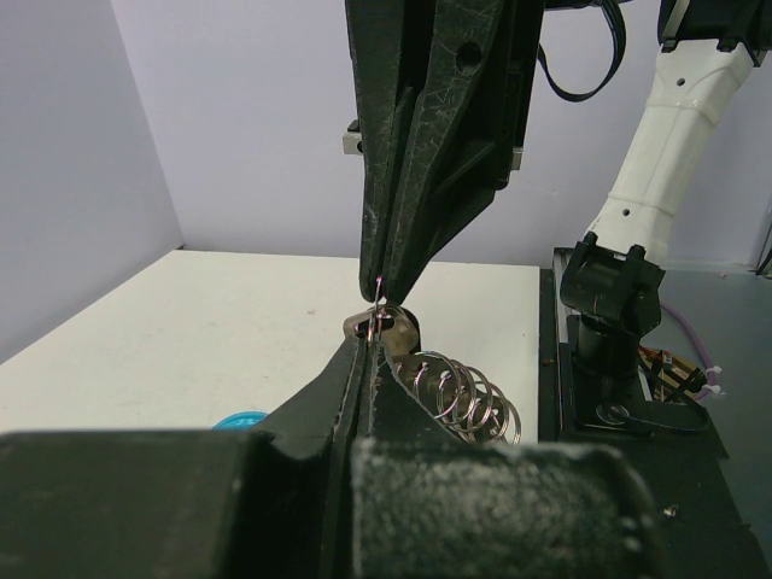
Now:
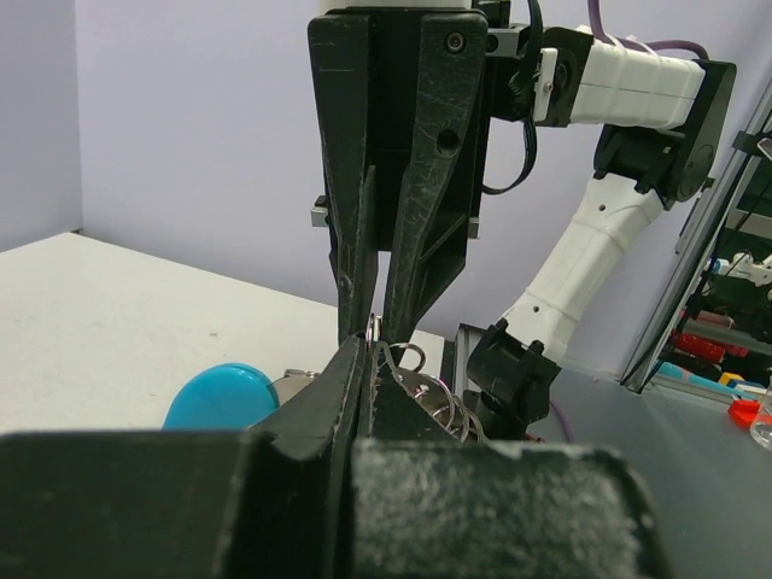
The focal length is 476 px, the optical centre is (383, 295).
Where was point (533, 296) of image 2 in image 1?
[620, 199]
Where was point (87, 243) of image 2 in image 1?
[191, 255]
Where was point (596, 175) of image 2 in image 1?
[665, 48]
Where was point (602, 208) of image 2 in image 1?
[681, 82]
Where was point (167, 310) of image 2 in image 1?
[267, 299]
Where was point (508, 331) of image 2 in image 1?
[599, 243]
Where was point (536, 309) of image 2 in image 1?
[626, 212]
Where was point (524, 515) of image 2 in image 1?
on the gripper
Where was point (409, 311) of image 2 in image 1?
[417, 246]
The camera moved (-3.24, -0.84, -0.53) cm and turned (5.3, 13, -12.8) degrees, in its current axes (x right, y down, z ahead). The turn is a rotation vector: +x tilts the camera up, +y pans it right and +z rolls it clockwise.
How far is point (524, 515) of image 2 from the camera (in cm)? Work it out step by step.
In image 1: it moves with the camera, so can't triangulate
Estimated depth ≈ 3.0 cm
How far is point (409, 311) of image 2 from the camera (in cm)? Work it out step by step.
In image 1: (417, 246)
Lens distortion: small
Without the rotation = (417, 246) rotated by (-5.3, -13, 12.8) degrees = (314, 286)
Parallax in x = 314 - 409 = -95 px
Pixels from centre = 314 - 383 = -69 px
Depth = (focal length · move right - pixels from centre · move ahead) / parallax = (476 · (-3.24) - (-69) · (-0.53)) / (-95) = (-1542.24 - 36.57) / (-95) = -1578.81 / (-95) = 16.6 cm
